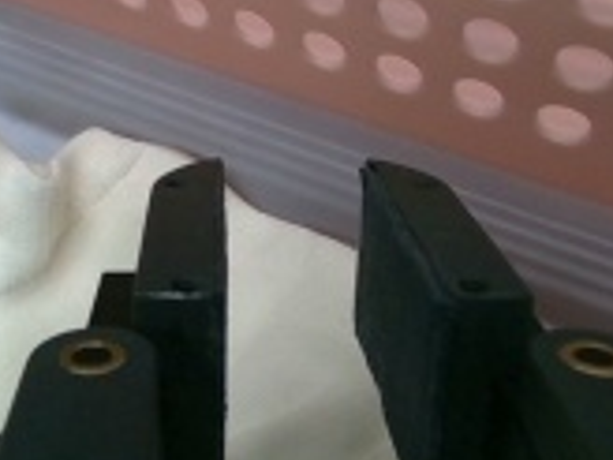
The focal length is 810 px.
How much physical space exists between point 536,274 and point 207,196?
84mm

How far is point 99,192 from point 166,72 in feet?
0.115

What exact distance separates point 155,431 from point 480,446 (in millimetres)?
31

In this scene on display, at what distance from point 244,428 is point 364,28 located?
0.240ft

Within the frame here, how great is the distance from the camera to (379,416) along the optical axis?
144mm

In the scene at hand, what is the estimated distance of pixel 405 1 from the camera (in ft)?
0.437

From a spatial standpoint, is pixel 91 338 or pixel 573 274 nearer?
pixel 91 338

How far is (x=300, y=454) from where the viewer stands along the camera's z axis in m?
0.141

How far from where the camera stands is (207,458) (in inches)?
3.08

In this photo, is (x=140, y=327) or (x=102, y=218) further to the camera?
(x=102, y=218)

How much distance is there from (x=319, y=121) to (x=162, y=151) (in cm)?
3.4

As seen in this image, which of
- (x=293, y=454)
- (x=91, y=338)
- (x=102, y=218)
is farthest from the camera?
(x=102, y=218)

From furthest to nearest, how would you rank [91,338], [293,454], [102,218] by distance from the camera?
[102,218]
[293,454]
[91,338]

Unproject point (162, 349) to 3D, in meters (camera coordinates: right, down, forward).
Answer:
(-0.014, 0.011, 0.076)

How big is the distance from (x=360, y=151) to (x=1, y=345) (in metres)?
0.081

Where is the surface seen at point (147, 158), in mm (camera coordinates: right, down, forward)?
(-34, -15, 168)

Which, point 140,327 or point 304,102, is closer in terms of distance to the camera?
point 140,327

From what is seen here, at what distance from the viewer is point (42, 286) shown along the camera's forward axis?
0.517 ft

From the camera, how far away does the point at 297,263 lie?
0.159 meters

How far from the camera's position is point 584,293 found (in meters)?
0.154

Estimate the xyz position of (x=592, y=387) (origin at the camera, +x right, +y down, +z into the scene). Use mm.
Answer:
(22, 12, 67)

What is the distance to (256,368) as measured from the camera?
0.148 m

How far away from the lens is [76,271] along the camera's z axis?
6.18 inches
